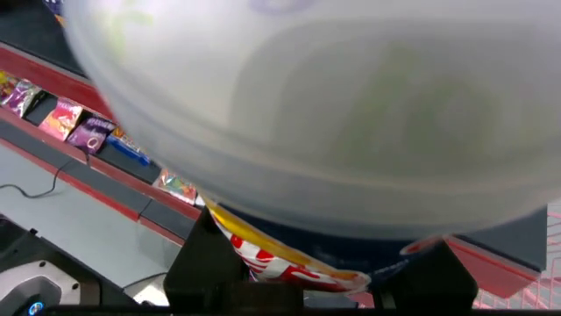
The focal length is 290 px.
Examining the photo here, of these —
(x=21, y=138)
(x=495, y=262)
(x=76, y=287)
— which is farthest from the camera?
(x=21, y=138)

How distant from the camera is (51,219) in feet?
4.09

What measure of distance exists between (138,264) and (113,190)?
320 mm

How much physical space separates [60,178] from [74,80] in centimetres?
115.2

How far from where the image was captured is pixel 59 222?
1239mm

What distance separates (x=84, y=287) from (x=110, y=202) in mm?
932

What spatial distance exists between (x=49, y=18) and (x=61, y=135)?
1.619 ft

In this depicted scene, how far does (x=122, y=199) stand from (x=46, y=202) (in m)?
0.42

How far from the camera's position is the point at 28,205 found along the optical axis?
128.1cm

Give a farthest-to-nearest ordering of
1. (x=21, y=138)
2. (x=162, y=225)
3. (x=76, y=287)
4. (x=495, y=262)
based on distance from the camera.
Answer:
(x=21, y=138)
(x=162, y=225)
(x=76, y=287)
(x=495, y=262)

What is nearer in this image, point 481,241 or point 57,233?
point 481,241

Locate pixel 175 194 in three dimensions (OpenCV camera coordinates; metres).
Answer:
(-0.259, 0.091, 0.731)

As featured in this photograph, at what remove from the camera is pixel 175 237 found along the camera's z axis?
1120 millimetres

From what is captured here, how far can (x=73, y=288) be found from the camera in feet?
1.20

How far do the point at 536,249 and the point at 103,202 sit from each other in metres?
1.36

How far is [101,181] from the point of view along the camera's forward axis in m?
1.21

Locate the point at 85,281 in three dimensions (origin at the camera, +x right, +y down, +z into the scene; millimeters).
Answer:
(-252, 160, 376)

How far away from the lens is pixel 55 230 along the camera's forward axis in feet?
4.02

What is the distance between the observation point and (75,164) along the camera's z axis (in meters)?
1.26

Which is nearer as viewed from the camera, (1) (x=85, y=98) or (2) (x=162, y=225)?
(1) (x=85, y=98)

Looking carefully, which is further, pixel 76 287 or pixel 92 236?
pixel 92 236

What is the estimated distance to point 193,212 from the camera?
73.1 centimetres

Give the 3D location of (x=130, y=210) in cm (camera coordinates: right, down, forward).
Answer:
(-59.5, 20.7, 115.7)
